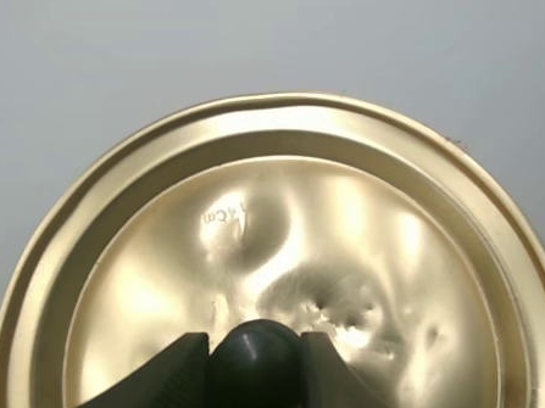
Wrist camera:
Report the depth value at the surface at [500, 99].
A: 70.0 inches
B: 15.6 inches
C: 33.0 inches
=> B: 15.6 inches
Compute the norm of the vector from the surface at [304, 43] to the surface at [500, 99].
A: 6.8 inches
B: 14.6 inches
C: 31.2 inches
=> A: 6.8 inches
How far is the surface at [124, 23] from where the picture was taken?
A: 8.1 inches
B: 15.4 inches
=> B: 15.4 inches
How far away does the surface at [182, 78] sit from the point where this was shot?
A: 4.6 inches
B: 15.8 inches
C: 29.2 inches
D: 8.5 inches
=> B: 15.8 inches
